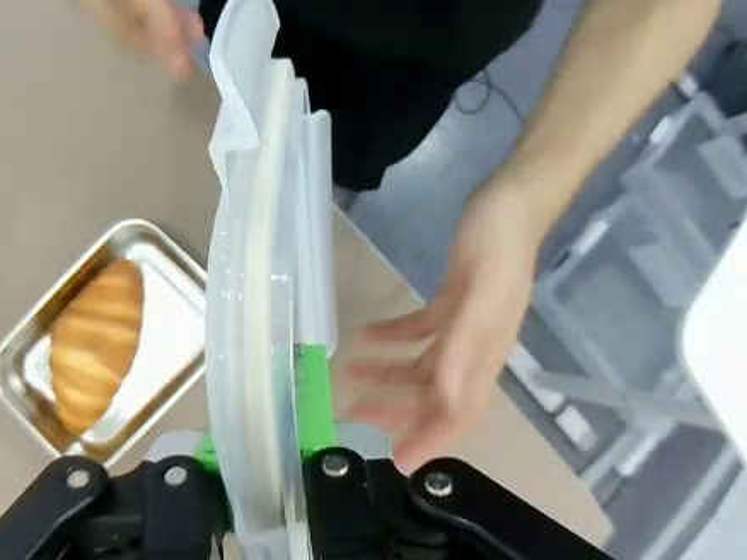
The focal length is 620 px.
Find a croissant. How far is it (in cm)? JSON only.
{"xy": [96, 332], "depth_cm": 46.5}
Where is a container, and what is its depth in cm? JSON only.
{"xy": [167, 366], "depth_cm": 51.4}
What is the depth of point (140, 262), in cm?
52.0
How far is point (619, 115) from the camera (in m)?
0.333
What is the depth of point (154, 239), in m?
0.522
